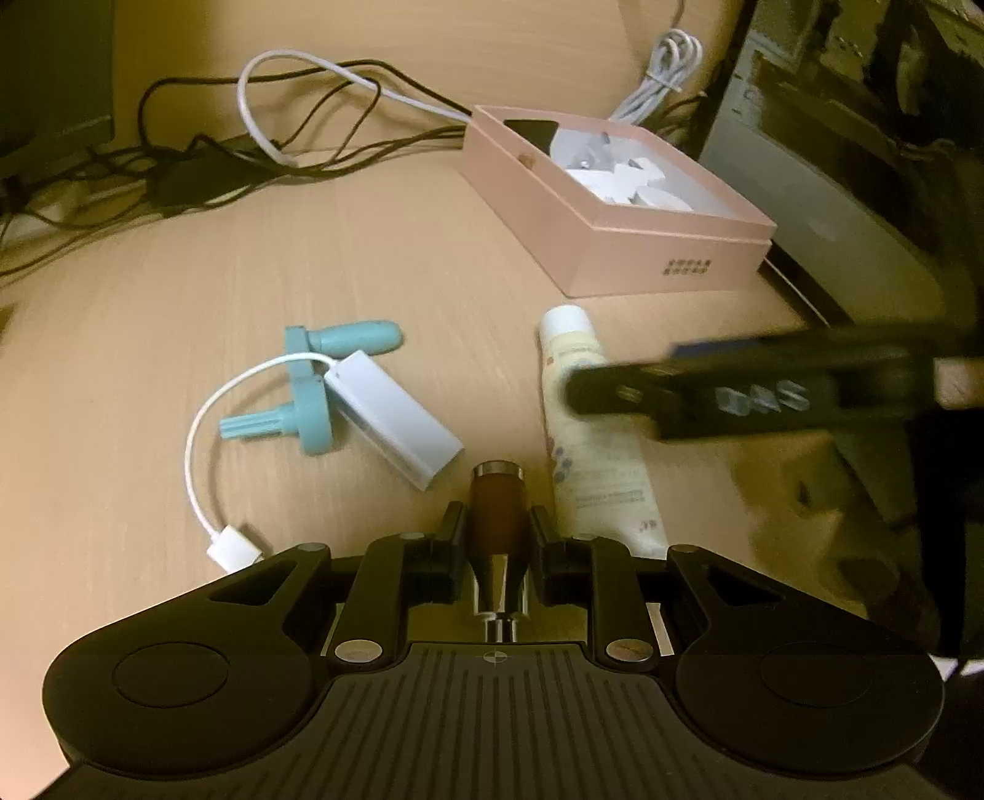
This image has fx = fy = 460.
[request] To keep a tool well away from the white adapter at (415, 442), on which side of the cream tube should it wait, left or right in the image?
[reply] right
[request] If I poke the right side of the white adapter, as seen in the image, does it move closer to the cream tube?
[reply] no
